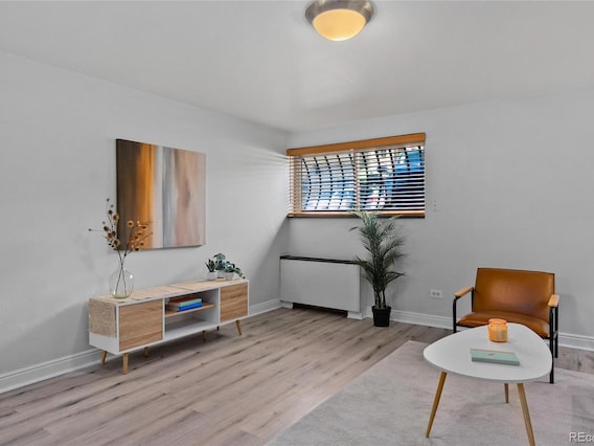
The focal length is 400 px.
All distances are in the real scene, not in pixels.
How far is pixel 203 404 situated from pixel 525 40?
130 inches

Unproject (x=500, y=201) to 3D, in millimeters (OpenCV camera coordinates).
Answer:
(2137, -225, 4183)

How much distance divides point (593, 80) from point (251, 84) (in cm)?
306

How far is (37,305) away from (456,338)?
3.09 m

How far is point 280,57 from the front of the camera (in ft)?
9.93

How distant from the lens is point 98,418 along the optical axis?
2516mm

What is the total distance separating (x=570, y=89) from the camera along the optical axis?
3779mm

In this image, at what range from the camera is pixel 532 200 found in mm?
4008

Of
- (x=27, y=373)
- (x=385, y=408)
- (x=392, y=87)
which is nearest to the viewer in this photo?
(x=385, y=408)

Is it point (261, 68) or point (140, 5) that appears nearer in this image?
point (140, 5)

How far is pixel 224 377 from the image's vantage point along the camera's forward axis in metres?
3.15

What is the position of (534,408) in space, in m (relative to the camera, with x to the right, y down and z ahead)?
(1.51, 1.18, 2.52)

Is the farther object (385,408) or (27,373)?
(27,373)

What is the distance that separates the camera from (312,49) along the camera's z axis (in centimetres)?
290

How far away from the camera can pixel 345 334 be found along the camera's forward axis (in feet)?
14.0

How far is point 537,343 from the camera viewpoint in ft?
7.76

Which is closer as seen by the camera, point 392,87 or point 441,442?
point 441,442

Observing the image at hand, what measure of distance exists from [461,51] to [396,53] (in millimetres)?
473

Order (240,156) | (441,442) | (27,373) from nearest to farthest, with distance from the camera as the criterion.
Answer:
(441,442) < (27,373) < (240,156)

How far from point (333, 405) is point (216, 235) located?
257cm

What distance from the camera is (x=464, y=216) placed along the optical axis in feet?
14.4

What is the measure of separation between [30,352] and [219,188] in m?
2.38

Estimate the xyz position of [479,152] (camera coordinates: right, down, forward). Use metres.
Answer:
(1.97, -0.76, 4.30)
